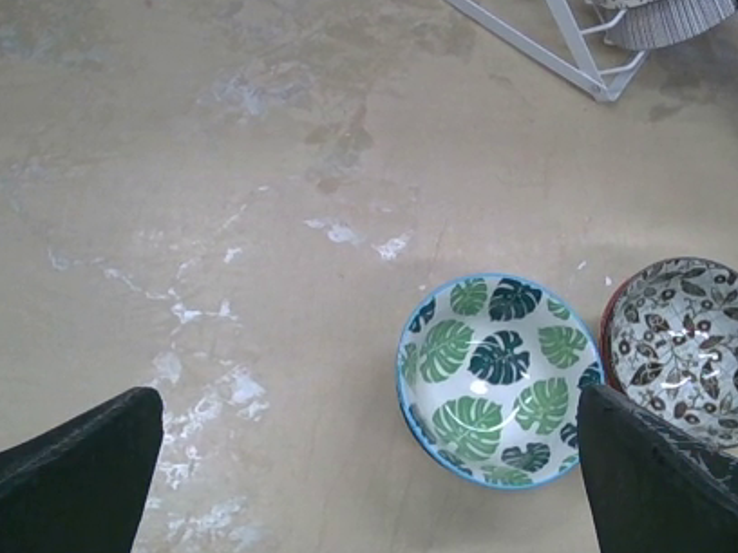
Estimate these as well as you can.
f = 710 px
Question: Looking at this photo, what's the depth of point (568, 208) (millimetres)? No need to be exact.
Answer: 508

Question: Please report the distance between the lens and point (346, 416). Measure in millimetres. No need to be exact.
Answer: 449

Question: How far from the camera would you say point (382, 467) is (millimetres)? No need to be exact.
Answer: 442

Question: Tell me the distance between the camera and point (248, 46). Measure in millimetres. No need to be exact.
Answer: 518

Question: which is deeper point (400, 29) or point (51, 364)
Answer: point (400, 29)

